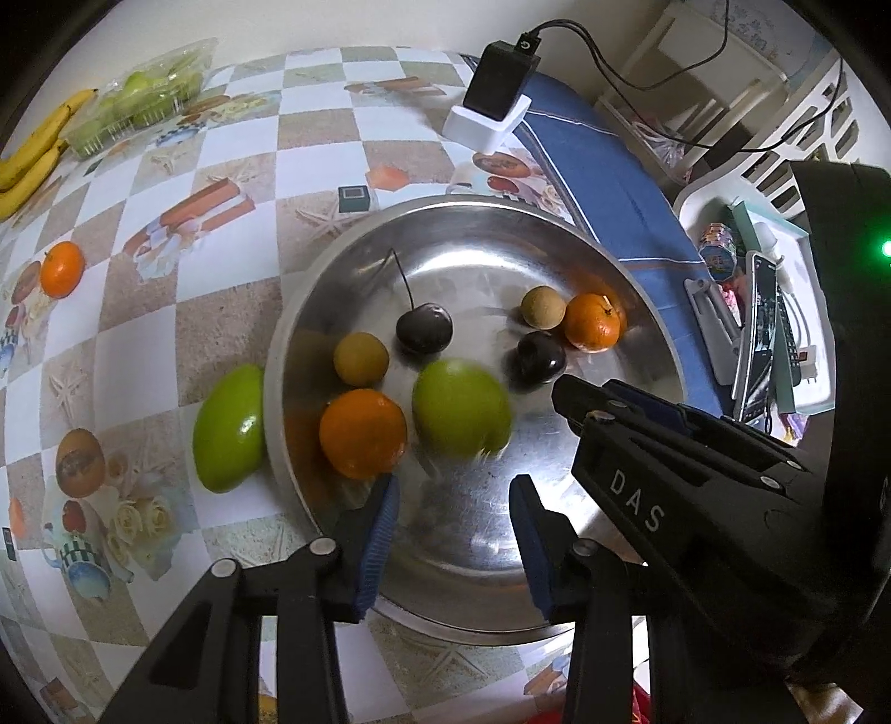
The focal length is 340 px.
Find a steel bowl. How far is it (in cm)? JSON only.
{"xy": [471, 255], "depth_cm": 19.3}
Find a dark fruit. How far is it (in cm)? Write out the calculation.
Position in the image: (425, 328)
Edge pixels: (400, 343), (450, 318)
Size in the image = sqrt((450 - 400)^2 + (343 - 318)^2) = 56 px
Real size: about 2.7 cm
Depth = focal length * real size / size in the image = 340 * 2.7 / 56 = 16.4 cm
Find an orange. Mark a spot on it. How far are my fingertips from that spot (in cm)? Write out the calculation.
Where the fingertips would meet: pixel (450, 480), depth: about 13.1 cm
Orange: pixel (363, 431), depth: about 13.0 cm
Ahead = object depth - fingertip depth = 13.0 - 13.1 = -0.1 cm
Right of the fingertips: about -3.4 cm
Down from the fingertips: about -1.9 cm
Straight-line distance = sqrt(ahead^2 + right^2 + down^2) = sqrt((-0.1)^2 + (-3.4)^2 + (-1.9)^2) = 3.9 cm
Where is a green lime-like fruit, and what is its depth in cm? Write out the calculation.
Position in the image: (459, 405)
Edge pixels: (412, 408), (510, 408)
Size in the image = 510 - 412 = 98 px
Real size: about 4.3 cm
Depth = focal length * real size / size in the image = 340 * 4.3 / 98 = 14.9 cm
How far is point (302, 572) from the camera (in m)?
0.063
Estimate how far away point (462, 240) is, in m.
0.187
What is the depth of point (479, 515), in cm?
16.3
